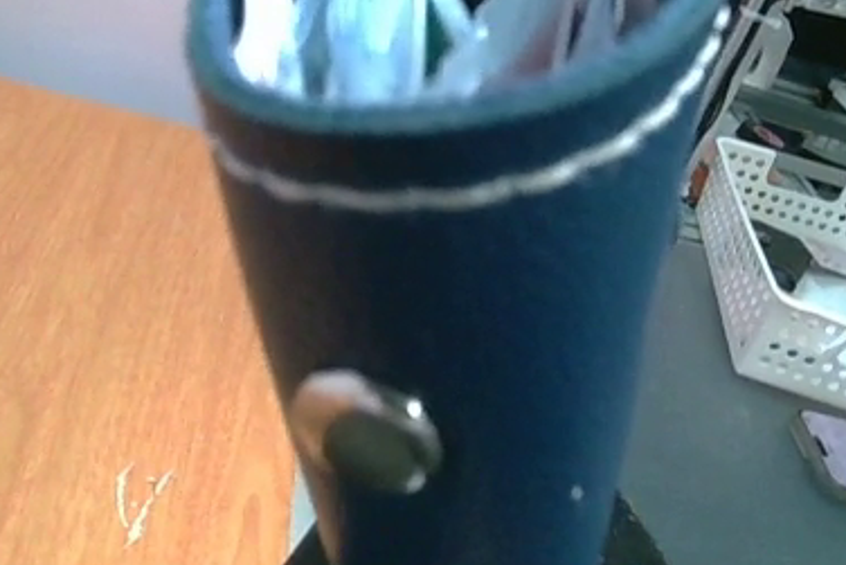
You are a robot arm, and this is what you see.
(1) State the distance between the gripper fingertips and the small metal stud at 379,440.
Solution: 0.055 m
